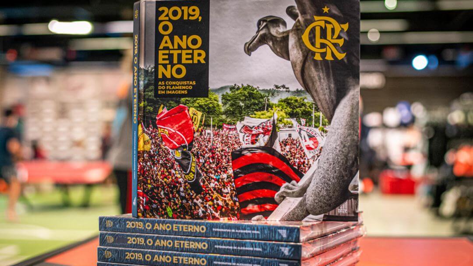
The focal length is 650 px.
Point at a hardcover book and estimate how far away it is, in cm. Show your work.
Position in the image: (231, 245)
Opposite edges: (101, 243), (354, 245)
Size in pixels = sqrt((354 - 101)^2 + (245 - 243)^2) = 253 px
Real size ≈ 33.0 cm
Distance from the camera = focal length * real size / size in pixels = 650 * 33.0 / 253 = 84.8 cm
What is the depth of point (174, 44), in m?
0.900
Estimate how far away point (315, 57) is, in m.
0.872
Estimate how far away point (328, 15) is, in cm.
87.4
